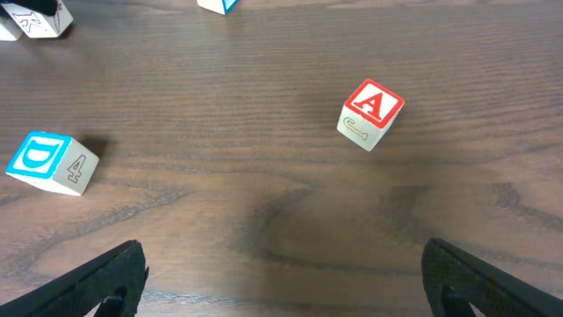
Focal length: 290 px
what sideways move puts the gripper in line with the block @ column 54, row 163?
A. left 13.4 cm
B. right 13.4 cm
-> A
